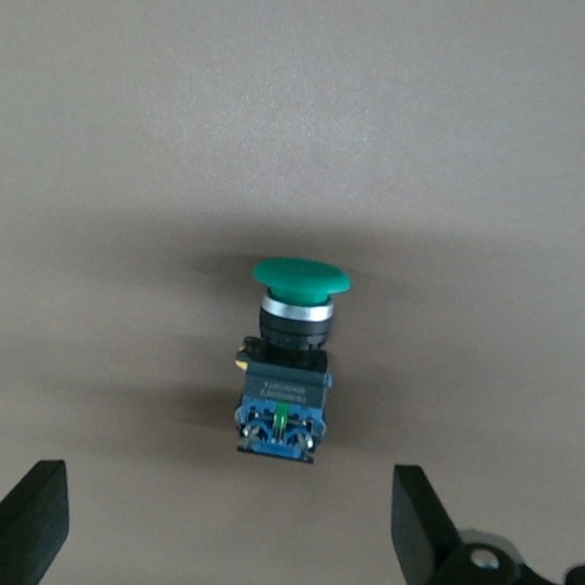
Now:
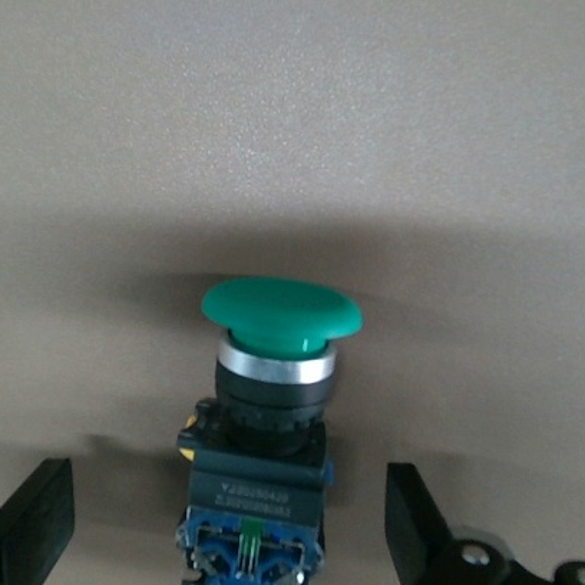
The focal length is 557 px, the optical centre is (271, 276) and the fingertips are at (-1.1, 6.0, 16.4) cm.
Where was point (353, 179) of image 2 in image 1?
[347, 196]
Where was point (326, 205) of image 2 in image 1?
[329, 212]
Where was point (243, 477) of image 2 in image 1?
[277, 378]
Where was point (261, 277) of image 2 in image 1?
[285, 257]
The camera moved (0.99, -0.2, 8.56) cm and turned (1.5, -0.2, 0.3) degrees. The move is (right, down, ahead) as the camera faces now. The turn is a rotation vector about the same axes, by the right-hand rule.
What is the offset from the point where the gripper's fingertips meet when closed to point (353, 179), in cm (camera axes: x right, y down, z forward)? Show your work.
Match in image 1: (347, 196)
Lens distortion: small
With the camera's turn undone = (347, 196) rotated by (-1.5, 0.2, -0.3) degrees = (348, 210)
Shift in y = 210 - 179 = 31 px
Pixels from centre = 210 - 276 = -66 px
Depth = (focal length * move down - pixels from centre * move ahead) / shift = (557 * (-0.2) - (-66) * 8.56) / 31 = (-111.4 - (-564.96)) / 31 = 453.56 / 31 = 14.6 cm
Right of the camera = (x - centre x) * depth / focal length = (353 - 271) * 14.6 / 557 = 2.1 cm
Down from the camera = (y - centre y) * depth / focal length = (179 - 276) * 14.6 / 557 = -2.5 cm
From the fingertips = (right, down, depth) - fingertips = (2.1, -2.5, 14.6) - (-1.1, 6.0, 16.4) = (3.2, -8.5, -1.8) cm
Is that point where the fingertips would close? no
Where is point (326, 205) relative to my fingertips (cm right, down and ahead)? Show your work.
Match in image 1: (329, 212)
Lens distortion: small
With the camera's turn undone = (329, 212) rotated by (-1.5, 0.2, -0.3) degrees = (331, 226)
Shift in y = 226 - 205 = 21 px
Pixels from centre = 226 - 276 = -50 px
Depth = (focal length * move down - pixels from centre * move ahead) / shift = (557 * (-0.2) - (-50) * 8.56) / 21 = (-111.4 - (-428)) / 21 = 316.6 / 21 = 15.1 cm
Right of the camera = (x - centre x) * depth / focal length = (326 - 271) * 15.1 / 557 = 1.5 cm
Down from the camera = (y - centre y) * depth / focal length = (205 - 276) * 15.1 / 557 = -1.9 cm
From the fingertips = (right, down, depth) - fingertips = (1.5, -1.9, 15.1) - (-1.1, 6.0, 16.4) = (2.6, -7.9, -1.3) cm
Is that point where the fingertips would close? no
